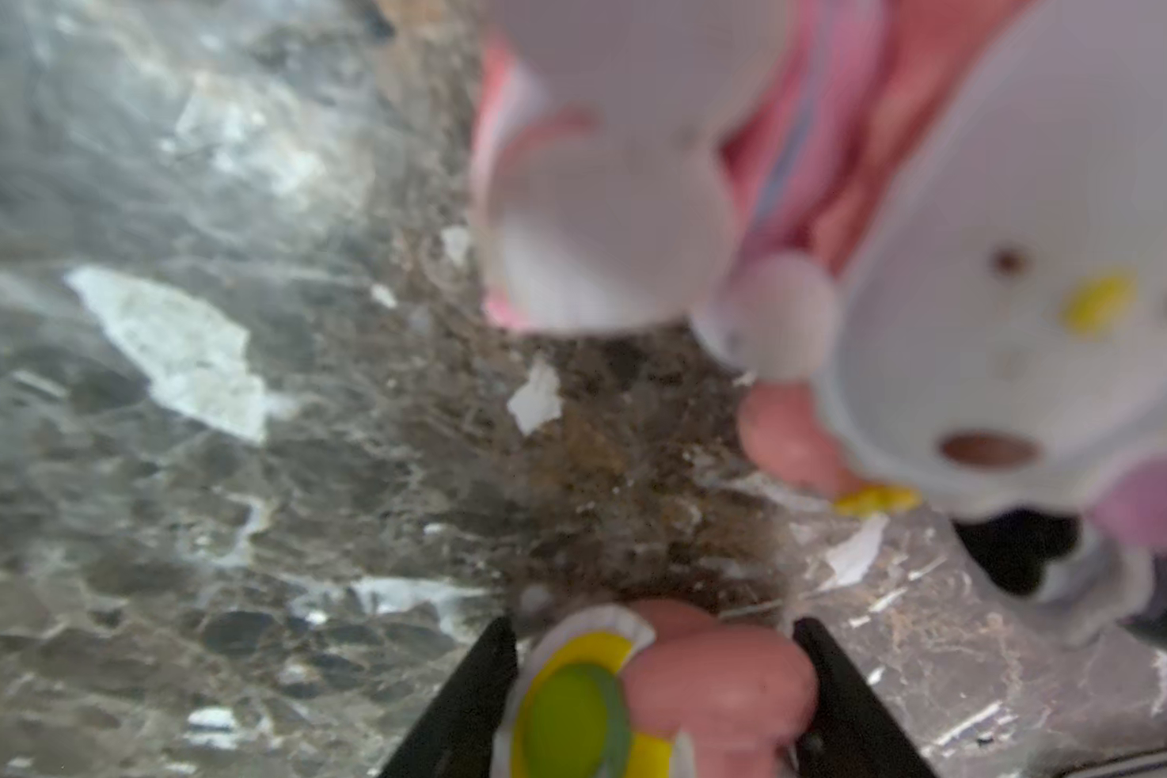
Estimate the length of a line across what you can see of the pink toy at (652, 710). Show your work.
Physical size ~ 4.3 cm
Endpoints: (505, 710), (813, 710)
Size in the image = 813 - 505 = 308 px
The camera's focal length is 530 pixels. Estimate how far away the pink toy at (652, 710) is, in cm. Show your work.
Depth = focal length * physical size / size in the image = 530 * 4.3 / 308 = 7.4 cm
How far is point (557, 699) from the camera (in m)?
0.073
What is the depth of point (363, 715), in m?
0.107
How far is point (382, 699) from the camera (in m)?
0.105
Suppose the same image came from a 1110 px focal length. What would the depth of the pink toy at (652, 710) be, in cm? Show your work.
Depth = focal length * physical size / size in the image = 1110 * 4.3 / 308 = 15.5 cm
